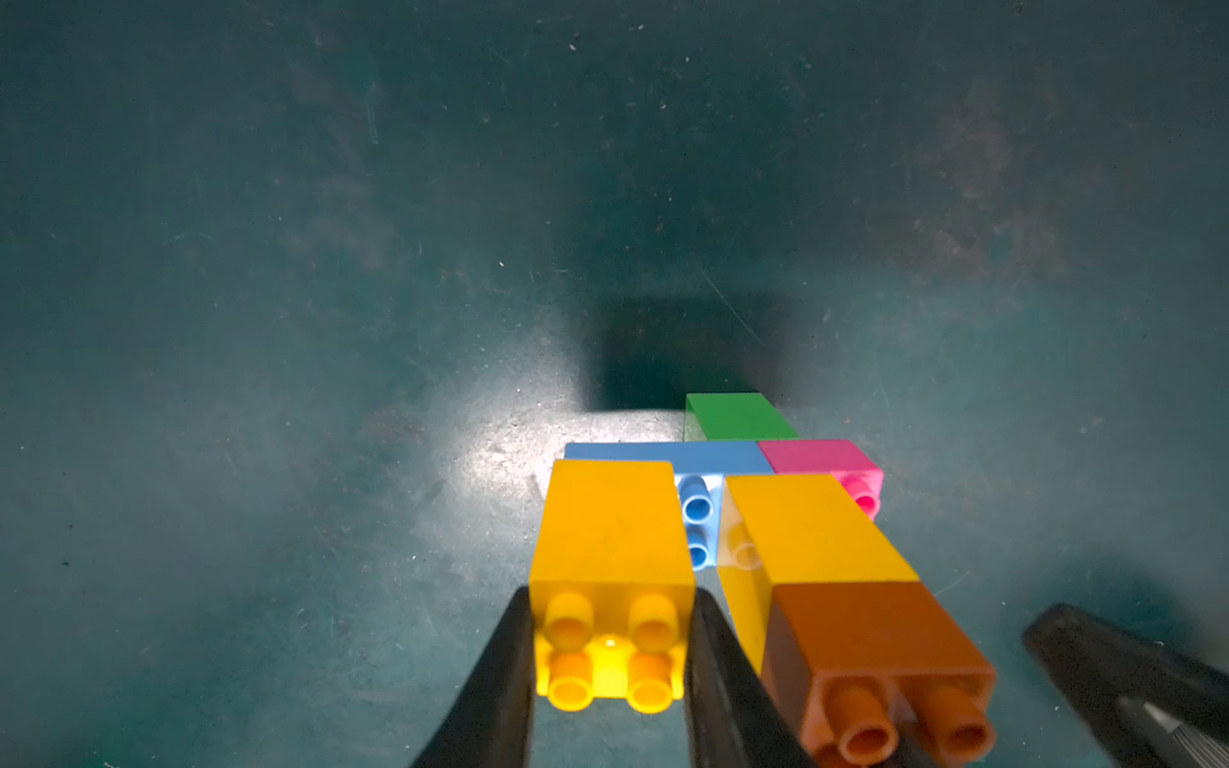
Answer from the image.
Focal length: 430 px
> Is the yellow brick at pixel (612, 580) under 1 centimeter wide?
No.
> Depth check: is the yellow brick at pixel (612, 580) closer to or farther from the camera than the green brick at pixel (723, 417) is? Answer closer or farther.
closer
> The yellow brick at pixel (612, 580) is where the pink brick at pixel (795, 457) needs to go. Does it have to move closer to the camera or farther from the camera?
closer
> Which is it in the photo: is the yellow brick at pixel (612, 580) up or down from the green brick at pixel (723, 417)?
down
